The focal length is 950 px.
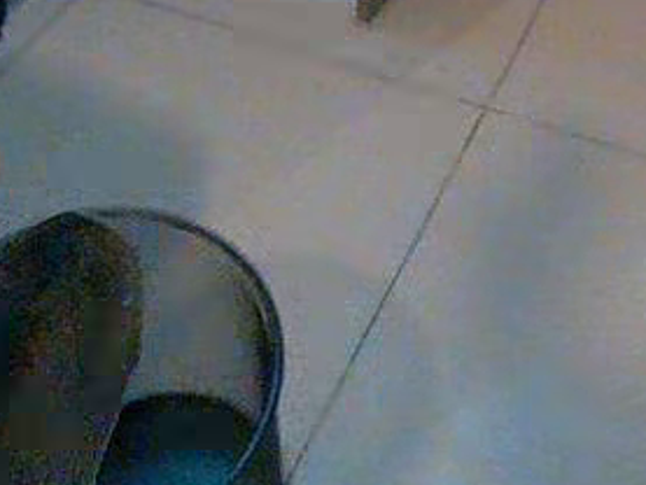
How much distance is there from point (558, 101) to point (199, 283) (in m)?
0.47

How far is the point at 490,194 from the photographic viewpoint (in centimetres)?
93.5

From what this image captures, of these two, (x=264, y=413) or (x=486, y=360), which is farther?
(x=486, y=360)

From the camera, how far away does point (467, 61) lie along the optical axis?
103.6 centimetres

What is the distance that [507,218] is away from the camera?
0.92 meters

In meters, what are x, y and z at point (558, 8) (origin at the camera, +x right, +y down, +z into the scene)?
(0.270, -0.269, 1.076)

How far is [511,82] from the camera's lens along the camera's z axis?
1.02 metres

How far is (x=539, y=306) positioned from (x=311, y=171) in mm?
265

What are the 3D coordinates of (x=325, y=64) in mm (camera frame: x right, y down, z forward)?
(2, -196, 1048)

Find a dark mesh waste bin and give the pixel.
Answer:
(162, 425)

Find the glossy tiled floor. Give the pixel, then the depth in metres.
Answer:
(616, 166), 0.943 metres

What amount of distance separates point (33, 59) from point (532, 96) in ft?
1.82

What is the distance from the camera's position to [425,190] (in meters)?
0.94

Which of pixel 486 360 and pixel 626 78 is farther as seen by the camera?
pixel 626 78

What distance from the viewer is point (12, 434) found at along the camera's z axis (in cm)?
6.9

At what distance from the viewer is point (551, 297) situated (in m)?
0.87

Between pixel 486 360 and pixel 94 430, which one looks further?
pixel 486 360

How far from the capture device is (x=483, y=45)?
1.05 m

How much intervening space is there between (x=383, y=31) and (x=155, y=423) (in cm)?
51.2
